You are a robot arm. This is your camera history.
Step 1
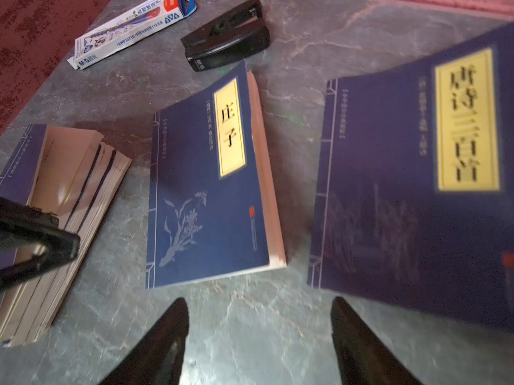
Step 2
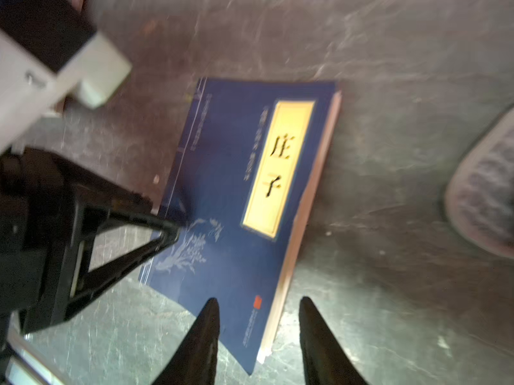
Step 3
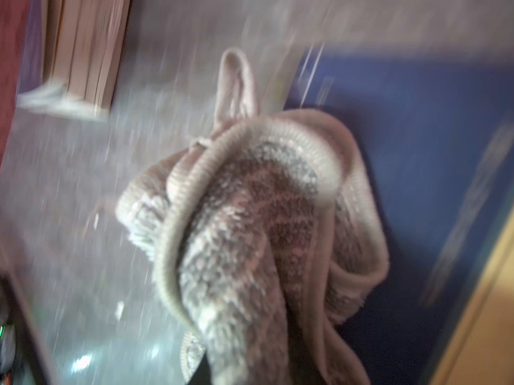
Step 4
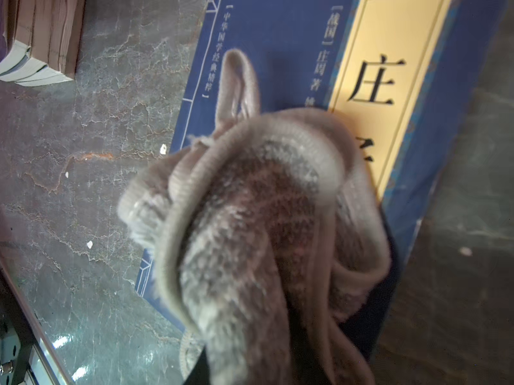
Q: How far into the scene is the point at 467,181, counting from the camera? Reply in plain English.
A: Estimated at 79 mm.
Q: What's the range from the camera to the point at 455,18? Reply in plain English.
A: Approximately 73 mm.
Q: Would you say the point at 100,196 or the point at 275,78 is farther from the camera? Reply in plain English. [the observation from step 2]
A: The point at 275,78, by depth.
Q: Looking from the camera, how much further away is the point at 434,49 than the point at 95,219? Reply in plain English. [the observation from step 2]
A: Estimated 50 mm.
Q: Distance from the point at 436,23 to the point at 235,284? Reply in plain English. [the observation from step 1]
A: ~318 mm
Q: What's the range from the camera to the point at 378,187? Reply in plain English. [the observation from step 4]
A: It's roughly 80 mm from the lens.
